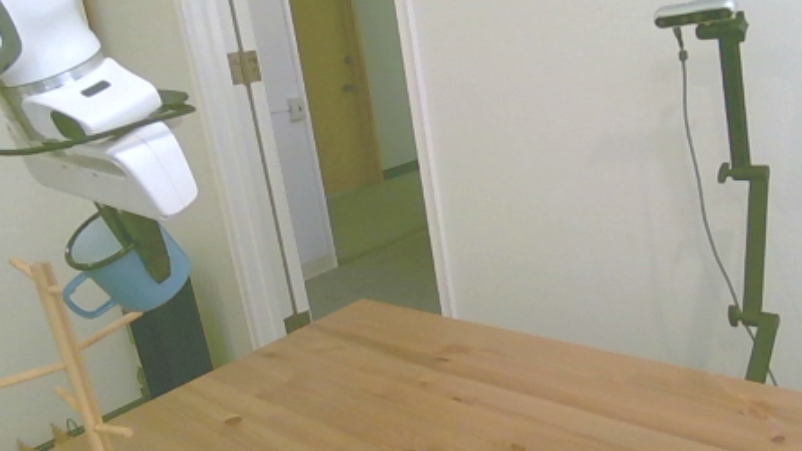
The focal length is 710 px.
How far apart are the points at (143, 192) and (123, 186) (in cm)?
2.7
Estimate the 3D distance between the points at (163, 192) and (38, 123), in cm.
10.3
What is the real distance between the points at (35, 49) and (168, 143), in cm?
11.1
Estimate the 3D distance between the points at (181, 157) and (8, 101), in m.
0.13
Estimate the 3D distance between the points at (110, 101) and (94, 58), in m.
0.05
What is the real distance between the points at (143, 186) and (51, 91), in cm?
9.6
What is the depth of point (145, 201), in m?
0.57
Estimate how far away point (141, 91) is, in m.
0.55
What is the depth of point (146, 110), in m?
0.55
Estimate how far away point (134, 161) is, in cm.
54.3
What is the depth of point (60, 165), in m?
0.62
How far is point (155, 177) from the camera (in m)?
0.56
